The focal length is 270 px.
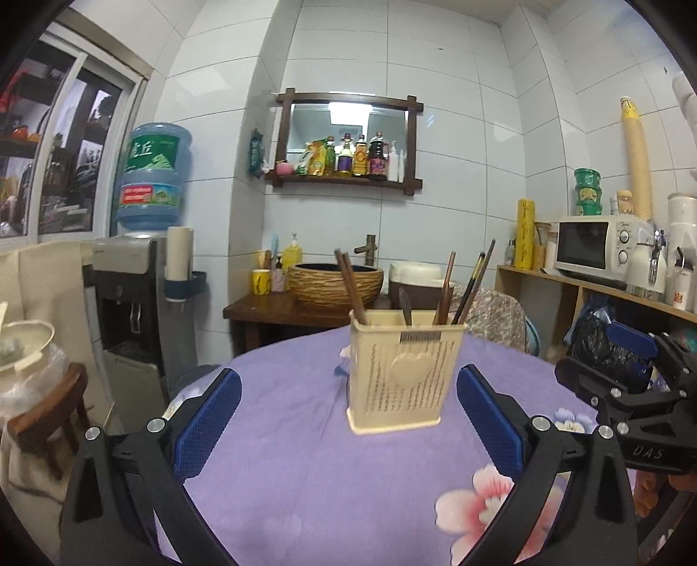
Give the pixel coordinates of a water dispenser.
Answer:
(135,279)

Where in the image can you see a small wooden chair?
(48, 418)

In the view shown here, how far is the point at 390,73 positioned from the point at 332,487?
5.680 ft

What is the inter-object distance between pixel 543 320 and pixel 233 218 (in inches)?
59.80

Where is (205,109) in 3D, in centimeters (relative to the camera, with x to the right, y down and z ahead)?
(-59.6, -75.8, 79.4)

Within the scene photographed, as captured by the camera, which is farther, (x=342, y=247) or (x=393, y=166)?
(x=342, y=247)

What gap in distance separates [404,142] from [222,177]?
919 millimetres

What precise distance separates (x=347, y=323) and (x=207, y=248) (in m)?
0.593

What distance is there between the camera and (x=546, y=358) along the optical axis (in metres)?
1.000

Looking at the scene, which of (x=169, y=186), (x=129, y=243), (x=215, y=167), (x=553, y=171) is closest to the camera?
(x=129, y=243)

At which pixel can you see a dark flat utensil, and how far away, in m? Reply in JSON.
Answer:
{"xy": [405, 305], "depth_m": 0.332}

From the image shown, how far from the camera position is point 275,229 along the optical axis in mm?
1288

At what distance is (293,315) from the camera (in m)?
0.888

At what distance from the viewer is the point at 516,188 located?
126.8cm

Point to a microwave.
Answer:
(593, 244)

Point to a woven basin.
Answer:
(336, 283)

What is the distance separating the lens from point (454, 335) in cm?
31.0

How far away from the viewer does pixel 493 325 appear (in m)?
0.912

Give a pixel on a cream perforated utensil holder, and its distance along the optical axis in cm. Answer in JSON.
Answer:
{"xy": [405, 375], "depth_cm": 31.0}

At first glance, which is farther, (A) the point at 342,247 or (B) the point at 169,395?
(A) the point at 342,247

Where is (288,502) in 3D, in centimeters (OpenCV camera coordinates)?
(-6.0, 20.7, 19.8)

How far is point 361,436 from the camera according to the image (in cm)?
31.6

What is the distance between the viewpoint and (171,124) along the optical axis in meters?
0.633
